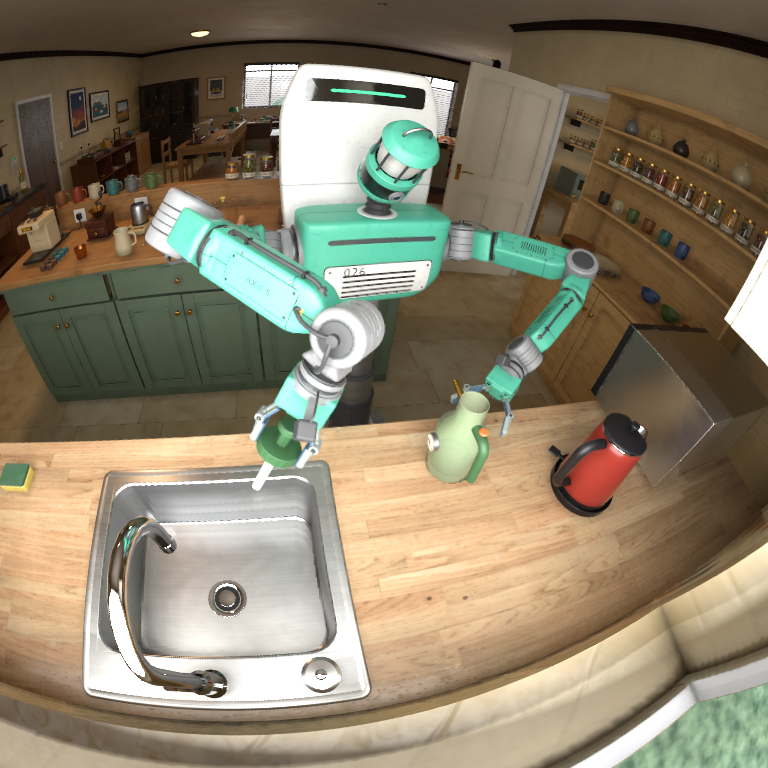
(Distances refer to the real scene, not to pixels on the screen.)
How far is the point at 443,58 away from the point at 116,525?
9927mm

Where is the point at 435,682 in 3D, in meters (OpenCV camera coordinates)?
(0.089, 0.518, 0.516)

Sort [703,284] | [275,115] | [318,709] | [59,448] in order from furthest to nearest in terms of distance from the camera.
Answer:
[275,115] > [703,284] > [59,448] > [318,709]

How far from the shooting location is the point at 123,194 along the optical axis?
5.427ft

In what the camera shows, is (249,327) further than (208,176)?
No

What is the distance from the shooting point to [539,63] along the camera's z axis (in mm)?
2506

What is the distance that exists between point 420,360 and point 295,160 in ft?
5.99

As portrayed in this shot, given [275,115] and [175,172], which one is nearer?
[175,172]

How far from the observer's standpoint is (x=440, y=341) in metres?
2.73

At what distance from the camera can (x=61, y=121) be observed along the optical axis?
3.12 meters

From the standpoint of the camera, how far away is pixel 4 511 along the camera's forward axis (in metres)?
0.55

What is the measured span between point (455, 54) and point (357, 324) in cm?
883.2

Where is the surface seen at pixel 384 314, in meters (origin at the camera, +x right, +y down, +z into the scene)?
(0.003, -0.365, 1.980)

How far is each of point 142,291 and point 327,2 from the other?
13.186 ft

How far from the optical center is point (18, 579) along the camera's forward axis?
1.520ft

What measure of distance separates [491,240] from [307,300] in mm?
770

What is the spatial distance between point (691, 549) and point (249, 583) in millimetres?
1137

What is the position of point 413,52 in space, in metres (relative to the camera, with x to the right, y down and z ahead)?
(0.663, -7.448, 6.266)

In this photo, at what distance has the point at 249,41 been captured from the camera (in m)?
5.38

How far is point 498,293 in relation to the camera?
340.7 cm

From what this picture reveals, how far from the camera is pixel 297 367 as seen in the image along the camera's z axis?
48.4 centimetres

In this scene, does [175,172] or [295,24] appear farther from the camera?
[175,172]

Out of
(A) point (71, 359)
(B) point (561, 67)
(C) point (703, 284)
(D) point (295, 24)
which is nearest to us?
(C) point (703, 284)
